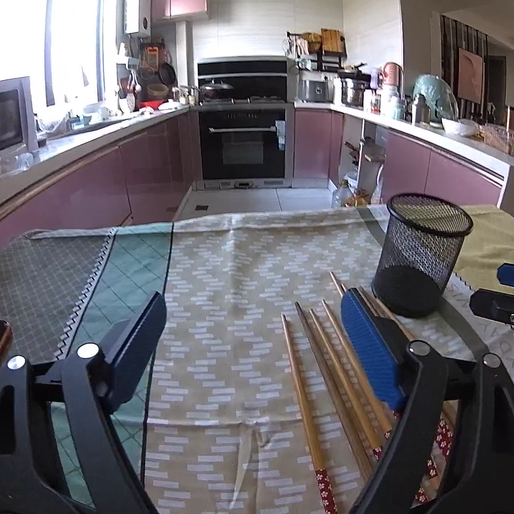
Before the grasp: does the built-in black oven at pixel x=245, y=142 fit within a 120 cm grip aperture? Yes
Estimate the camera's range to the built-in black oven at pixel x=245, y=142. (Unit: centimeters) 237.0
